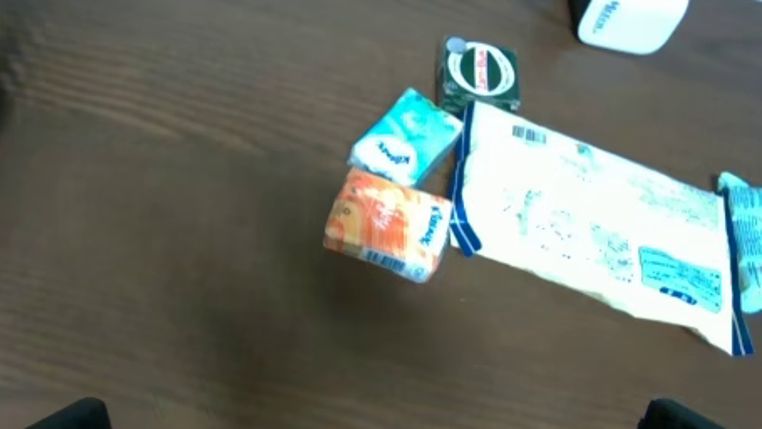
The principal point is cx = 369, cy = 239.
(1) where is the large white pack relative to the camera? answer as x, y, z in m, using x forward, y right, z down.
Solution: (0.363, 0.154, -0.006)
